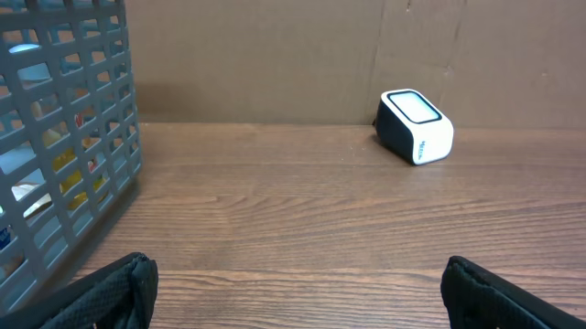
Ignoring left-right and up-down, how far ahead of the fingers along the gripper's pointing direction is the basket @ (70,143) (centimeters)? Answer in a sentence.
The fingertips would draw level with the basket @ (70,143) after a forward move of 15.5 centimeters.
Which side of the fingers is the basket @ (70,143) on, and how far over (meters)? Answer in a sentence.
Compared with the fingertips, the basket @ (70,143) sits off to the side by 0.184 meters to the left.
